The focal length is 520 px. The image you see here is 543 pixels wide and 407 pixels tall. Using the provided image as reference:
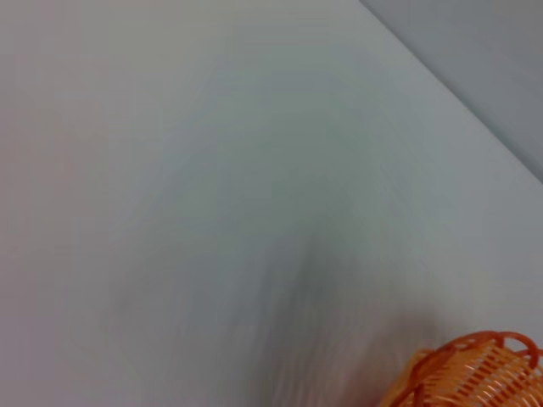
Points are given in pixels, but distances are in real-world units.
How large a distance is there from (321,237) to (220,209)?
5.7 cm

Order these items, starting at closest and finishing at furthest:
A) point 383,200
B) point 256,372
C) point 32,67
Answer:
1. point 32,67
2. point 256,372
3. point 383,200

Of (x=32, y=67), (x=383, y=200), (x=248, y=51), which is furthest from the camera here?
(x=383, y=200)

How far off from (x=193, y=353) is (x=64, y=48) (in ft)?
0.37

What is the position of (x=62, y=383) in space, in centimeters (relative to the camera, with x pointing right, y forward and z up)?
(-5.8, 15.0, -5.1)

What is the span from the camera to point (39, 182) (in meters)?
0.16

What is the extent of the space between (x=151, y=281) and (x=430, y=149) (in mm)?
213

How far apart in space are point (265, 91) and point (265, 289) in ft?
0.30

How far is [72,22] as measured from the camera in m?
0.18

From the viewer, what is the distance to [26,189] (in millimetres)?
156

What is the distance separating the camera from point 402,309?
265 millimetres

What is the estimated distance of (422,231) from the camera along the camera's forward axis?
295 millimetres

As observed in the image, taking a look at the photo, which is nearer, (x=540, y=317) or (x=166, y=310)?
(x=166, y=310)

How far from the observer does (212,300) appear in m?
0.19

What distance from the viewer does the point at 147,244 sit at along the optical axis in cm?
17.8

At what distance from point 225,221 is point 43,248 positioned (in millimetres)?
69

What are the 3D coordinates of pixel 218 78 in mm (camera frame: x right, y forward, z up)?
(-20, 219, 54)

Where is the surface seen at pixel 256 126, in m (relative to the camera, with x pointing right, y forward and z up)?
(-0.004, 0.227, 0.035)

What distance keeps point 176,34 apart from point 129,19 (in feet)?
0.07

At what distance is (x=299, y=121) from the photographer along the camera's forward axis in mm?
247

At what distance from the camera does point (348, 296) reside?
9.46 inches

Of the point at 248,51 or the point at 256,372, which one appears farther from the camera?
the point at 248,51

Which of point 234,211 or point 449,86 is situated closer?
point 234,211
